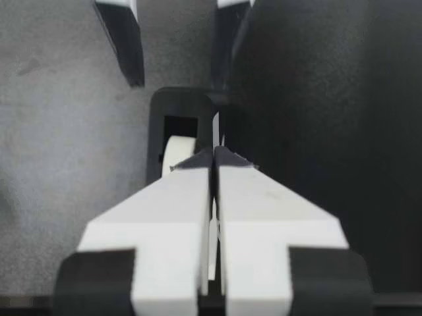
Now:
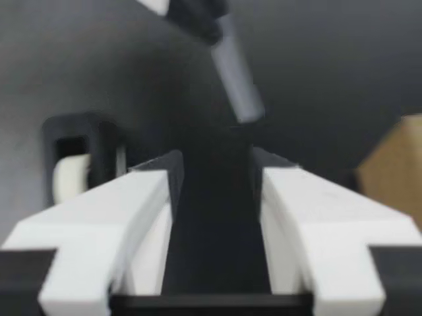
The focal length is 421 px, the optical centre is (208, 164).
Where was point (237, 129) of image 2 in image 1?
[346, 139]
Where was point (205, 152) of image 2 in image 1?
[306, 157]
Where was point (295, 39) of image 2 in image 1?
out of view
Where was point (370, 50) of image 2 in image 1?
out of view
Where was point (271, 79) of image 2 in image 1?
[397, 90]
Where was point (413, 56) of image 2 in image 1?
out of view
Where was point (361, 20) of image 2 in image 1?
out of view
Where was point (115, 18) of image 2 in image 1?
out of view
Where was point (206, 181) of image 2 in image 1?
[301, 189]
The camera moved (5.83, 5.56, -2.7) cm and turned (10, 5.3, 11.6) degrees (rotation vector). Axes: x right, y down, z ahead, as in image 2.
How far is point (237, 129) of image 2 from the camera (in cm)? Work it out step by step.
Match in image 1: (346, 139)
Lens distortion: small
Without the rotation = (346, 139) rotated by (-10, -5.3, -11.6) degrees = (304, 189)
Parallax in x = 304 - 237 = 67 px
Pixels from centre = 304 - 208 = 96 px
Depth = (focal length × move right - pixels from centre × move ahead) / parallax = (421 × 5.83 - 96 × (-2.7)) / 67 = (2454.43 - (-259.2)) / 67 = 2713.63 / 67 = 40.5 cm
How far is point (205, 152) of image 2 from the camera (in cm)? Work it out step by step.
Match in image 1: (306, 157)
Lens distortion: small
Without the rotation = (306, 157) rotated by (-10, -5.3, -11.6) degrees = (271, 214)
Parallax in x = 271 - 205 = 66 px
Pixels from centre = 271 - 208 = 63 px
Depth = (focal length × move right - pixels from centre × move ahead) / parallax = (421 × 5.83 - 63 × (-2.7)) / 66 = (2454.43 - (-170.1)) / 66 = 2624.53 / 66 = 39.8 cm
